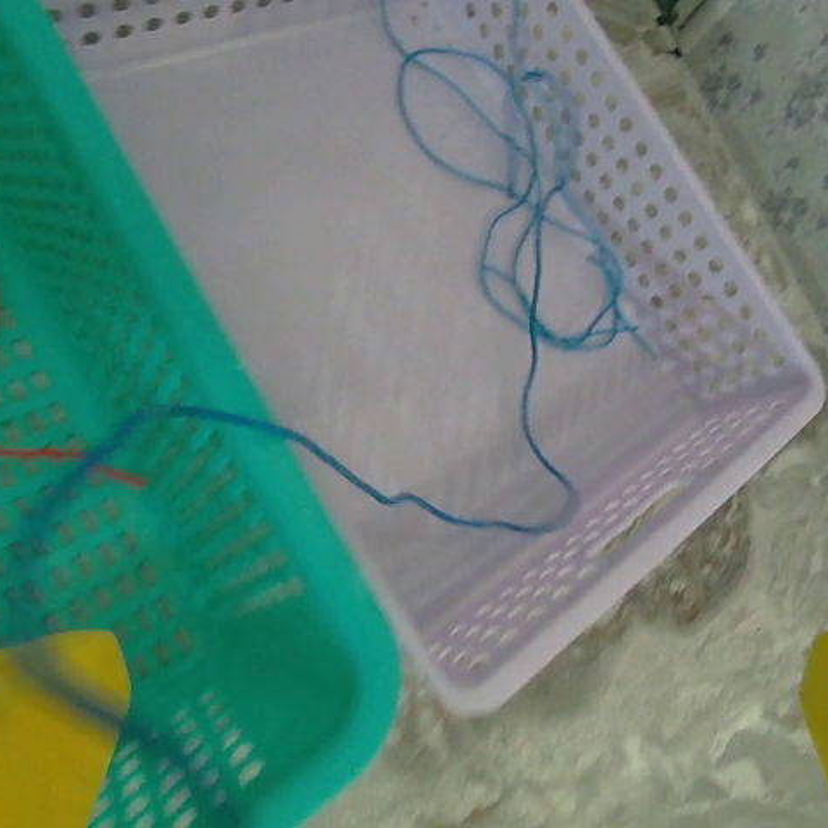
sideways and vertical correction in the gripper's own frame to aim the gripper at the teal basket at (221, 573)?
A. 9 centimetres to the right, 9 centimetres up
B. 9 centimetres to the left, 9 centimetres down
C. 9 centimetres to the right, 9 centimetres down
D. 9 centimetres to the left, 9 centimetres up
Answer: B
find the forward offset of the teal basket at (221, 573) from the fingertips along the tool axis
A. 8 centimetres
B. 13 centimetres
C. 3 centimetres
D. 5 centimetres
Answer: B
